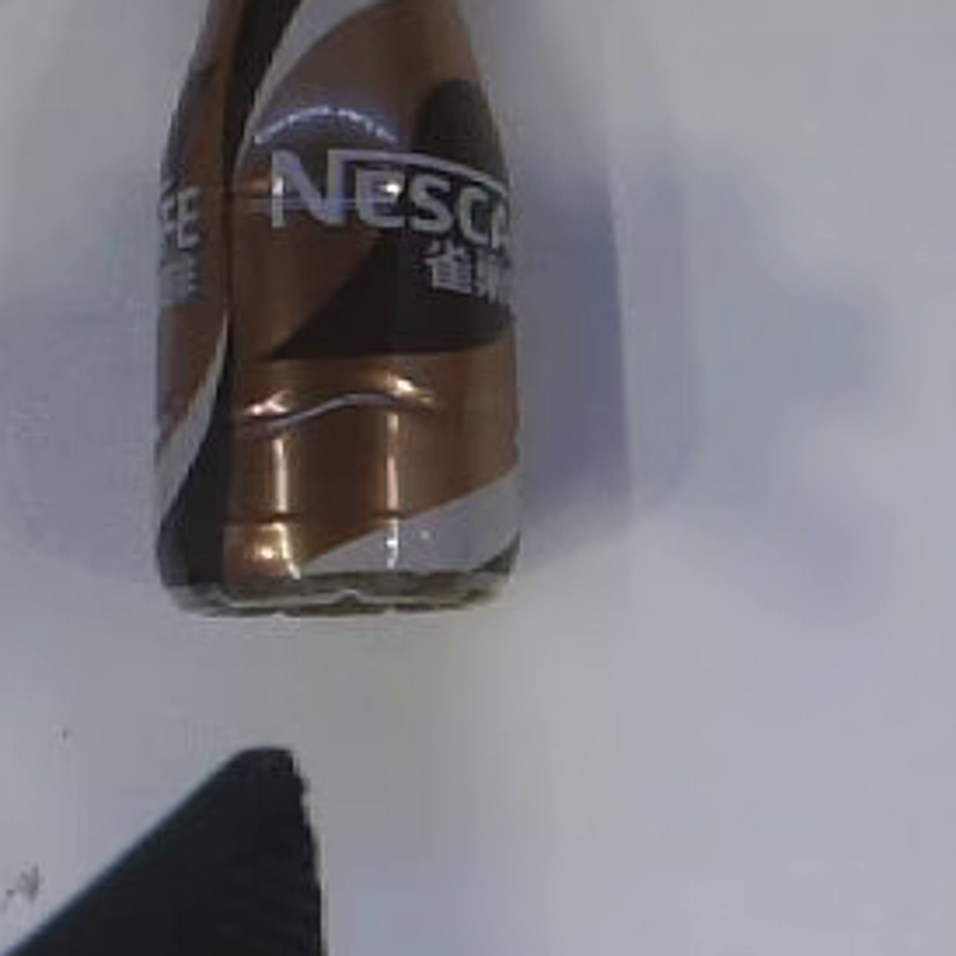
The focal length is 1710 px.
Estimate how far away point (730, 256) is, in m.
0.322
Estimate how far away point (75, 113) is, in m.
0.320
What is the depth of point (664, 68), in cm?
32.4
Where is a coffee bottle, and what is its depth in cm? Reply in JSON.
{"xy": [336, 204], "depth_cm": 26.2}
